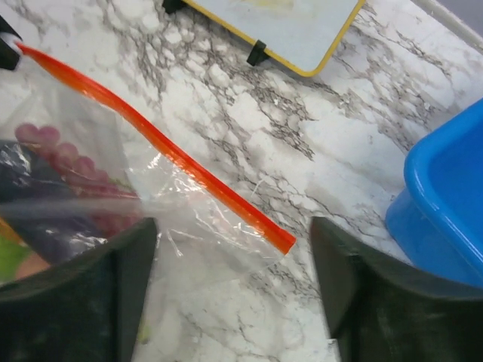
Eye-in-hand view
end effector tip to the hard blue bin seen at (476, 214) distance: 0.354 m
